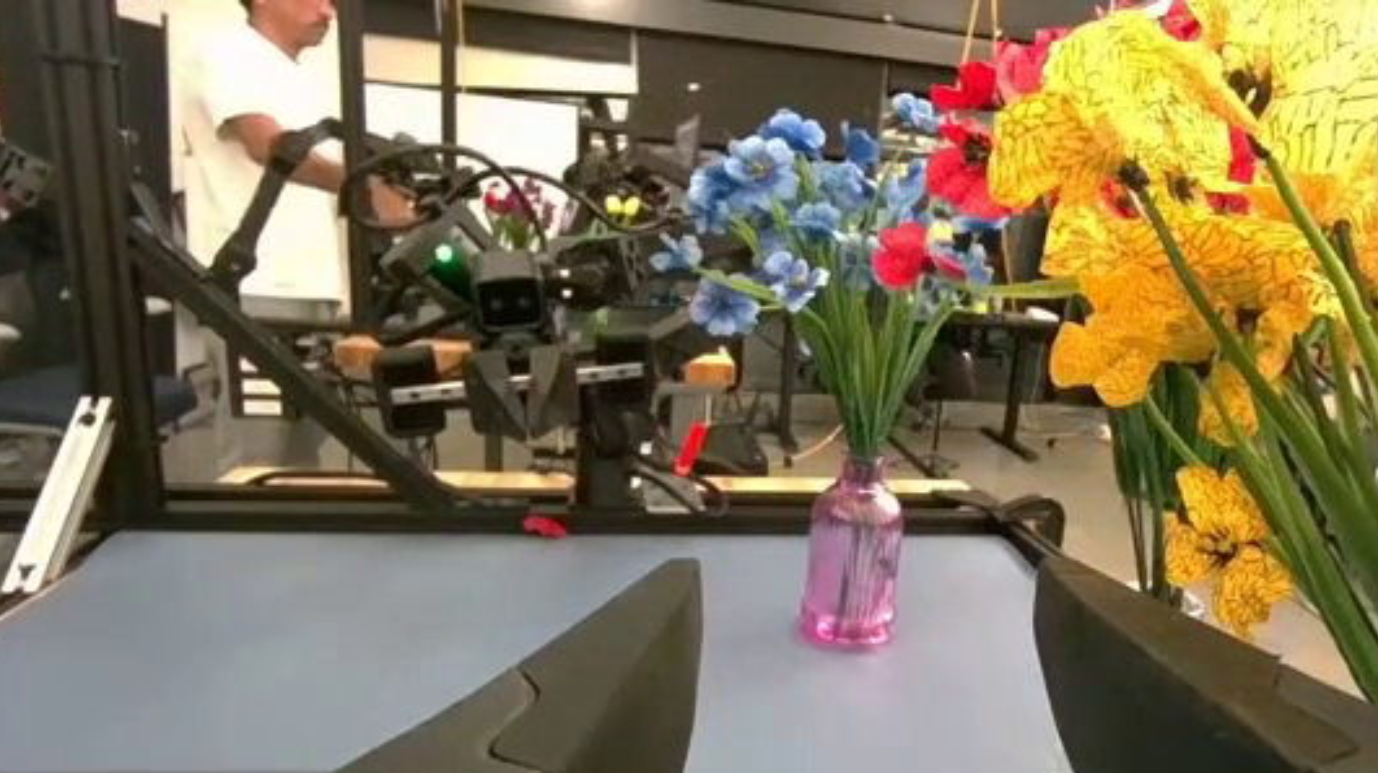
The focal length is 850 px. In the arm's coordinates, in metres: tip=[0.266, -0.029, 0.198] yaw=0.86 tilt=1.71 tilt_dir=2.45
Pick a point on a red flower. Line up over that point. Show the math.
Red flower: pixel (974, 94)
Where the gripper would land: below the picture
Error right in the picture ~ 0.029 m
Error up in the picture ~ 0.176 m
Picture right, in the arm's axes = (cos(yaw), sin(yaw)) = (cos(0.86), sin(0.86)) = (0.652, 0.758)
Picture up, in the arm's axes = (-sin(yaw), cos(yaw)) = (-0.758, 0.652)
Move = error right * picture right + error up * picture up = 0.029 * (0.652, 0.758) + 0.176 * (-0.758, 0.652) = (-0.114, 0.137) m
Goal = tip + move = (0.266, -0.029) + (-0.114, 0.137) = (0.152, 0.108) m
Length of the move = sqrt((-0.114)**2 + 0.137**2) = 0.178 m
Lined up before the move (within 0.02 m)? 0.178 >= 0.02, so no
